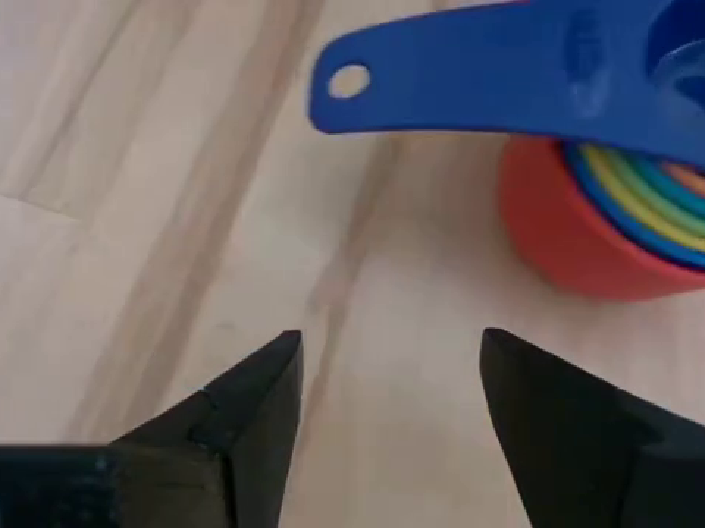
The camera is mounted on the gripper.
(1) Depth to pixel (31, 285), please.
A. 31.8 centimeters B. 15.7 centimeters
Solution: B
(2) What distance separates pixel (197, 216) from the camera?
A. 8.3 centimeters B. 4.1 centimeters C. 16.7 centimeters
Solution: C
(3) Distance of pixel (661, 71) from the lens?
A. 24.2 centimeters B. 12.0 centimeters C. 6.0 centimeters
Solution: B
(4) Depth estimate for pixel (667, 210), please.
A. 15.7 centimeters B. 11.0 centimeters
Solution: B
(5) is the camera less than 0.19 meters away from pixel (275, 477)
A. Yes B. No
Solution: A
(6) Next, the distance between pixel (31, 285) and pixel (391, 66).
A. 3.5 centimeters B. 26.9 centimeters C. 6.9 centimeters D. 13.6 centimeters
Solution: D
